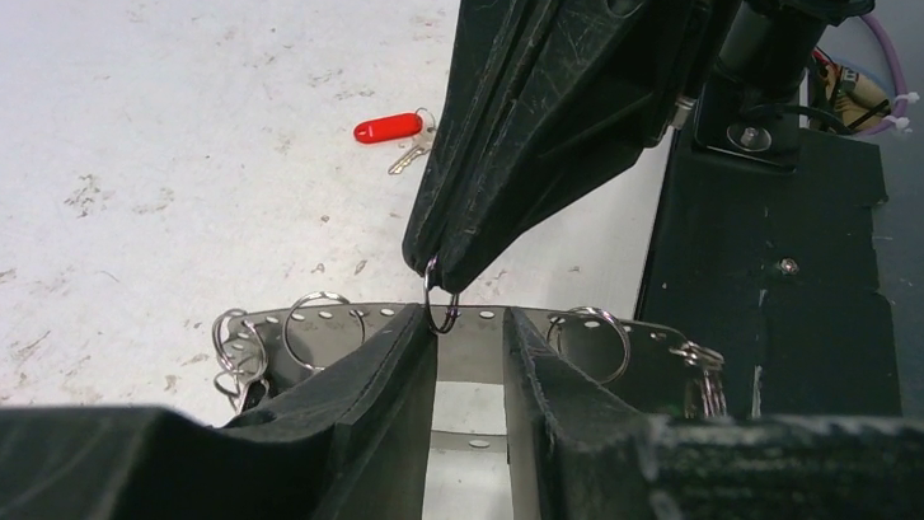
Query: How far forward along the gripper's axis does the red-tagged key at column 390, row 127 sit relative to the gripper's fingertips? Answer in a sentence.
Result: For the fingertips to be even with the red-tagged key at column 390, row 127, the arm must advance 23.0 cm.
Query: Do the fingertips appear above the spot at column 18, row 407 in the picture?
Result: Yes.
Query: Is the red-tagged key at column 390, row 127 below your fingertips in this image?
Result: No.
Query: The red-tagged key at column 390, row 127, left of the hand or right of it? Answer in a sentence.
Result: Measured against the claw, the red-tagged key at column 390, row 127 lies left.
